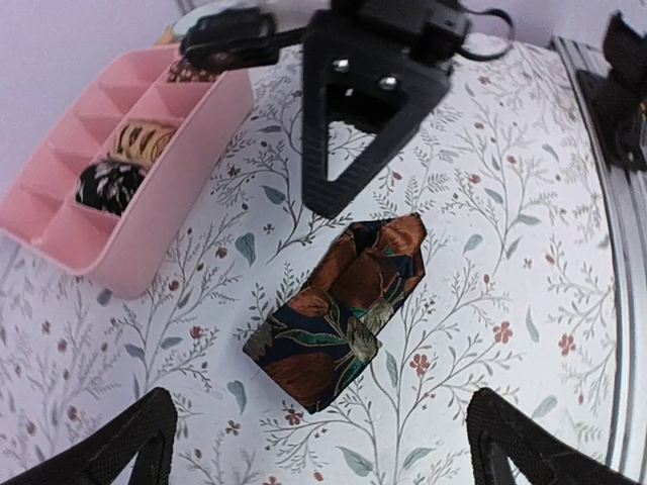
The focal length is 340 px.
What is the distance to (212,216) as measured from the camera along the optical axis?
33.3 cm

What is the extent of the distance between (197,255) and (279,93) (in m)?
0.235

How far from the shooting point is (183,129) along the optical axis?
0.931 feet

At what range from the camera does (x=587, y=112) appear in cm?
34.9

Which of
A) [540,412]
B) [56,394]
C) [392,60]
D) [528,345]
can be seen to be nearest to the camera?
[392,60]

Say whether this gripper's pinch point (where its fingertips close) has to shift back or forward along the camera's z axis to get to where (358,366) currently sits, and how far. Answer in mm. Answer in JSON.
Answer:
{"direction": "forward", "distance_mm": 105}

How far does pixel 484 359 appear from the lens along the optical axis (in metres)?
0.238

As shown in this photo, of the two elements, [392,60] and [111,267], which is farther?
[111,267]

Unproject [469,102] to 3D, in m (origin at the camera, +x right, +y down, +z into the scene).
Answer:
(0.181, -0.165, 0.372)

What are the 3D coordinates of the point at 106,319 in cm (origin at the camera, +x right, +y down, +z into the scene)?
(-21.3, 8.2, 29.2)

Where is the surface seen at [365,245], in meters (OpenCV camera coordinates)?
(0.037, 0.006, 0.284)

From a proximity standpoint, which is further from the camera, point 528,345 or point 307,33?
point 528,345

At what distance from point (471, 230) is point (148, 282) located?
11.92 inches

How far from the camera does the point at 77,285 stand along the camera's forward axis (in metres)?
0.315

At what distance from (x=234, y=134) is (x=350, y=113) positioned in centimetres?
23.3

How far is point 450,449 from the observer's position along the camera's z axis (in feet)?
0.684

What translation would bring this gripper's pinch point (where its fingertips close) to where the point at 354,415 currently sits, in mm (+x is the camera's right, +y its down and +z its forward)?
(25, 80, 138)

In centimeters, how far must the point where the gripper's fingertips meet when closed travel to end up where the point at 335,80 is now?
12.9

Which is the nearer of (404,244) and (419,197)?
(404,244)

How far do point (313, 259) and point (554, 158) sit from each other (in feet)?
0.954

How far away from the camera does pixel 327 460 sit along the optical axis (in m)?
0.217

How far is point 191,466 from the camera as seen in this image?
0.221 m

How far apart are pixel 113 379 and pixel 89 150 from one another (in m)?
0.303

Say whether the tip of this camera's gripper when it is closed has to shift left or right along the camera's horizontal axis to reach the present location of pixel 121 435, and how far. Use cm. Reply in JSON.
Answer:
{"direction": "left", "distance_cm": 4.8}

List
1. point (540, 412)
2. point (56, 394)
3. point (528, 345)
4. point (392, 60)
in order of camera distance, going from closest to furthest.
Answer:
point (392, 60)
point (540, 412)
point (528, 345)
point (56, 394)

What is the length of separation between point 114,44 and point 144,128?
0.326m

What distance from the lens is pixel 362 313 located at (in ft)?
0.848
